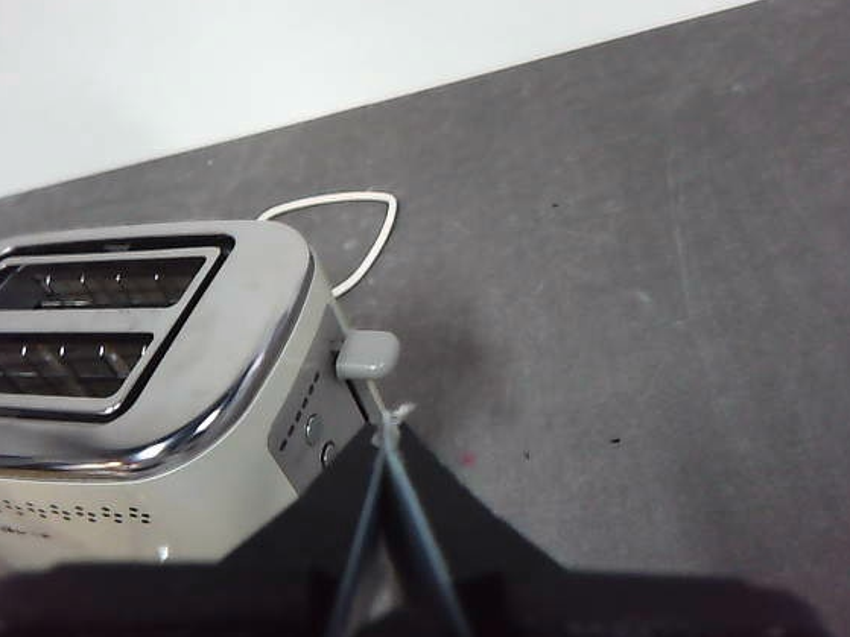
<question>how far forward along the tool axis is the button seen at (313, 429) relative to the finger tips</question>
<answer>155 millimeters</answer>
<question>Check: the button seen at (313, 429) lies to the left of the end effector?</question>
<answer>yep</answer>
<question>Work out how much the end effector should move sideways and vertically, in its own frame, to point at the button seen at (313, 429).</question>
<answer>left: 37 millimeters and down: 95 millimeters</answer>
